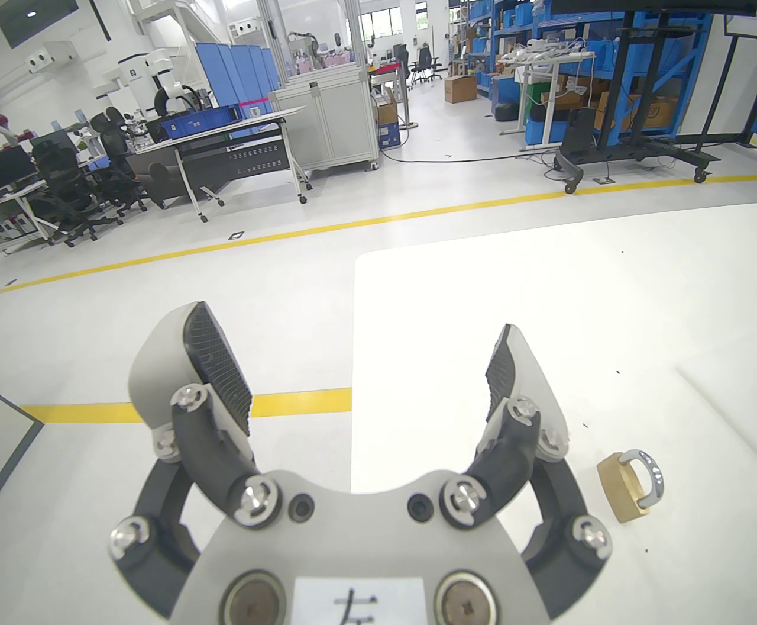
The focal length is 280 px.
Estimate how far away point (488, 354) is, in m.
0.33
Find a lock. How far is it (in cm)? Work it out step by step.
Location: (627, 486)
Edges: (620, 452), (646, 514)
Apparent size = sqrt((646 - 620)**2 + (514 - 452)**2) = 67 px
Real size ~ 4.7 cm
Distance from the camera = focal length * real size / apparent size = 280 * 4.7 / 67 = 19.6 cm
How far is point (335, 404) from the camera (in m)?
1.08
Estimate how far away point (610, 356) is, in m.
0.30
